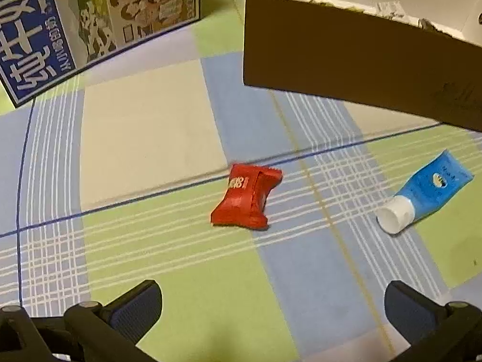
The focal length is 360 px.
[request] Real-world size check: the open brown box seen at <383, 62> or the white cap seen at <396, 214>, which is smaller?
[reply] the white cap
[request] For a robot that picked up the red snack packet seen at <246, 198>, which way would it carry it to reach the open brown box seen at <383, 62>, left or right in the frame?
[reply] right
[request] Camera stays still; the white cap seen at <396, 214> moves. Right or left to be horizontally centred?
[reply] left
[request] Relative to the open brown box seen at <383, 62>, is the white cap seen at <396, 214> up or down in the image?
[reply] down
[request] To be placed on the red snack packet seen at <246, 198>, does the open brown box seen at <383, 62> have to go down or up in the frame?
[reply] down
